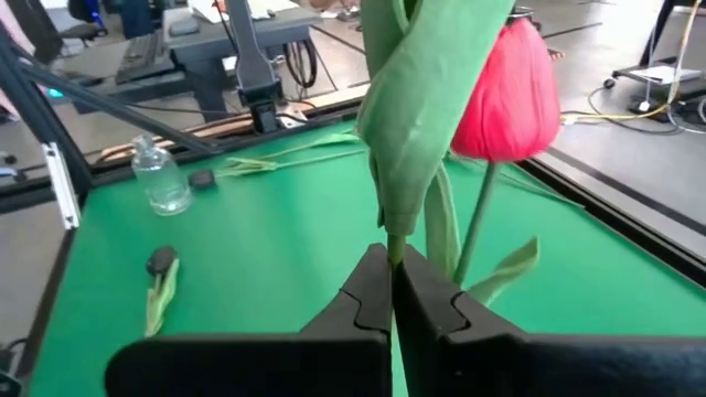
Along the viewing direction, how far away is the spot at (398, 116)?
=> 0.084 metres
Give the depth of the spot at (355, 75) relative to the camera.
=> 3.664 metres
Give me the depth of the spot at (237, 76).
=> 0.685 metres
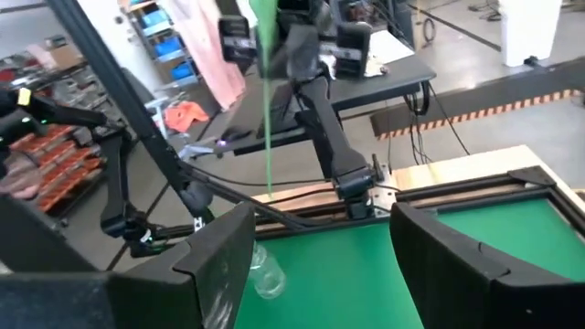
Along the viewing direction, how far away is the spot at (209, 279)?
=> 0.066 metres
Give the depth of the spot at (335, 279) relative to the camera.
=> 0.587 metres
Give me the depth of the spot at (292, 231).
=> 0.710 metres
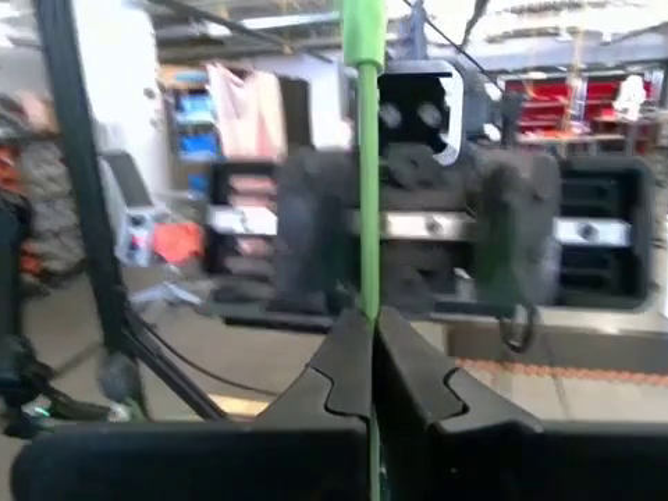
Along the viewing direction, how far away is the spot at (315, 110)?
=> 5.441 metres
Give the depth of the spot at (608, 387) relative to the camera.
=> 2.318 metres
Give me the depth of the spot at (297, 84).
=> 5.181 metres
